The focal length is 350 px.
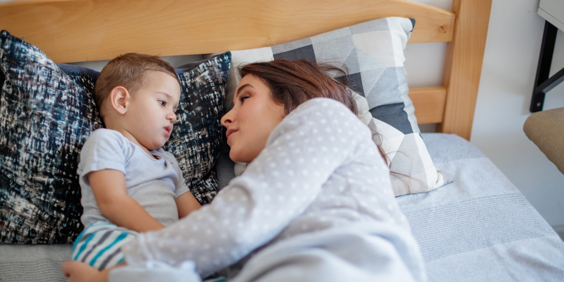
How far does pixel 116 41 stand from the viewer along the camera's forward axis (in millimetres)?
1156

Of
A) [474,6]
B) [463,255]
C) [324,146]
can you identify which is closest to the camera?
[324,146]

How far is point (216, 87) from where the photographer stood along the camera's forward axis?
1094 mm

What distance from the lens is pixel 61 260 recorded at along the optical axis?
2.91ft

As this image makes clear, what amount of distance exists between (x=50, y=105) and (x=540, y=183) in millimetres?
1968

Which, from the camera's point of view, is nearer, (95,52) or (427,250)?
(427,250)

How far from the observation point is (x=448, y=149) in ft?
4.36

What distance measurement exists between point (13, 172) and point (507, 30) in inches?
68.9

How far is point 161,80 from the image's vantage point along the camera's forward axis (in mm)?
995

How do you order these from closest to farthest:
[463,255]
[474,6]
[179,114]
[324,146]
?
[324,146], [463,255], [179,114], [474,6]

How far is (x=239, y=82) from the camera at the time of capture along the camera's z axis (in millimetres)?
1149

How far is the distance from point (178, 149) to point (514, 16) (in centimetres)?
138

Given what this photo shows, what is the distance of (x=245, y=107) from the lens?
0.92 m

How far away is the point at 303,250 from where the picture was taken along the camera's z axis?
546 millimetres

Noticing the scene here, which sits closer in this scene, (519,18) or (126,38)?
(126,38)

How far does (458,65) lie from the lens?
1375 millimetres

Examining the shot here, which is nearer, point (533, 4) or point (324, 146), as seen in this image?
point (324, 146)

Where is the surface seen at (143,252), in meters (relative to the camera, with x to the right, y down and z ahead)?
(-0.23, 0.19, 0.58)

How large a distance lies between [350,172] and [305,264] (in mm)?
221

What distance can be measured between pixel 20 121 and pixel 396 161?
107 cm

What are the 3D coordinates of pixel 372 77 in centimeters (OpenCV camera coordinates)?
(30, -21, 116)

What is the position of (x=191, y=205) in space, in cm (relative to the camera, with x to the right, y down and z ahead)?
(-26, 19, 99)

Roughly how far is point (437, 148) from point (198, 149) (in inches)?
35.5
